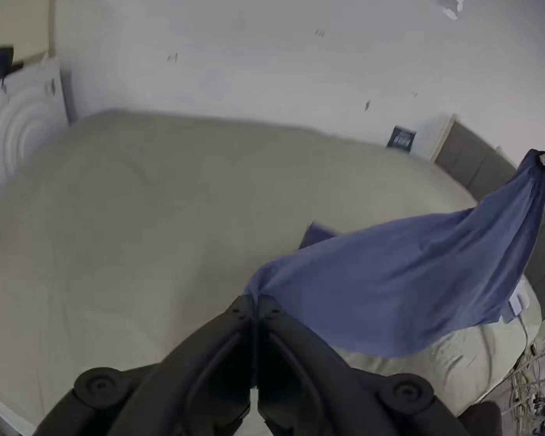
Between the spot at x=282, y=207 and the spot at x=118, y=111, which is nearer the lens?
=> The spot at x=282, y=207.
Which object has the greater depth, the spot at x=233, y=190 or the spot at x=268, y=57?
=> The spot at x=268, y=57.
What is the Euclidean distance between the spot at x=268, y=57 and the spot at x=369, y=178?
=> Around 66.7 centimeters.
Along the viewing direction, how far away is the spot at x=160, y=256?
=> Around 36.9 centimeters.
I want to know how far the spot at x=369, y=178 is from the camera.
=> Around 74.8 centimeters.
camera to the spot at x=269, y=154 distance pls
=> Around 72.5 centimeters.
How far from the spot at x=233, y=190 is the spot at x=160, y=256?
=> Around 25.0 centimeters.
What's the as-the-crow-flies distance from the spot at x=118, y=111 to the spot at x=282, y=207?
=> Around 98.3 centimeters.
